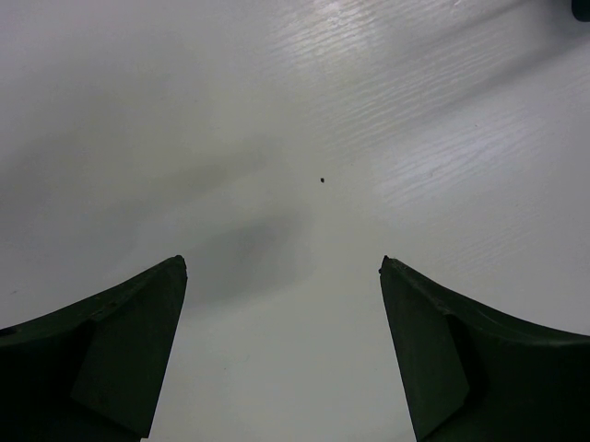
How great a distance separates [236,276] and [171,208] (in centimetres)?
6.0

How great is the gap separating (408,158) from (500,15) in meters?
0.089

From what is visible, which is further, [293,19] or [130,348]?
[293,19]

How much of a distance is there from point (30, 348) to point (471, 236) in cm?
25.0

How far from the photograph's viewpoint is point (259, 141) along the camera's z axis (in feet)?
0.659

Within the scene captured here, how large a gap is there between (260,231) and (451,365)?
155 mm

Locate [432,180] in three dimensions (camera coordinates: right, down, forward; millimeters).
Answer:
(85, -26, 227)

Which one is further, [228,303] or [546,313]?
[546,313]

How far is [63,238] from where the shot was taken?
205 millimetres

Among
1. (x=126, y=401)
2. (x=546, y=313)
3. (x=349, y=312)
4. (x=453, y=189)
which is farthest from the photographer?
(x=546, y=313)

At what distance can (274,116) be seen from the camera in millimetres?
197

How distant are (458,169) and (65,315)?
218mm

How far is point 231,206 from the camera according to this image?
0.701 ft

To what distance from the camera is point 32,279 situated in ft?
0.695

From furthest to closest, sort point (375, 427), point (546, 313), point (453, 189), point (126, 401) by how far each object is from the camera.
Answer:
point (375, 427) → point (546, 313) → point (453, 189) → point (126, 401)

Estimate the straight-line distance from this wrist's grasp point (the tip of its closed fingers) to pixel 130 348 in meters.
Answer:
0.065

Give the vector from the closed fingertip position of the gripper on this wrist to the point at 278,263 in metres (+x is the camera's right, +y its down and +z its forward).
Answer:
(-0.006, 0.009, 0.085)

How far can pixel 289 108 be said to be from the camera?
0.644 feet

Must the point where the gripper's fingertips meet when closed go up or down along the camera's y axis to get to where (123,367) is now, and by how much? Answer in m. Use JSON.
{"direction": "down", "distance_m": 0.021}

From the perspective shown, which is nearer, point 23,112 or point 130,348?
point 130,348

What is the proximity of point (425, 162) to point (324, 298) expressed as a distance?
0.112 meters

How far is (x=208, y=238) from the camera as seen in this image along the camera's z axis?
0.219 meters

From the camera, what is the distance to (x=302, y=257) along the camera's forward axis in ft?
0.771

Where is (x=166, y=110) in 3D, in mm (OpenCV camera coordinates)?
(-69, -57, 187)

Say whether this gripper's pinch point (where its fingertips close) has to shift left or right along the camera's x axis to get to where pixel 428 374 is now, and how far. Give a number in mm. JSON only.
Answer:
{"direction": "right", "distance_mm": 42}

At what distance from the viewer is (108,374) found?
0.090 m

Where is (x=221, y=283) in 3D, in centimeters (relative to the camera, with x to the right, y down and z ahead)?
(-5.0, 4.0, 23.3)
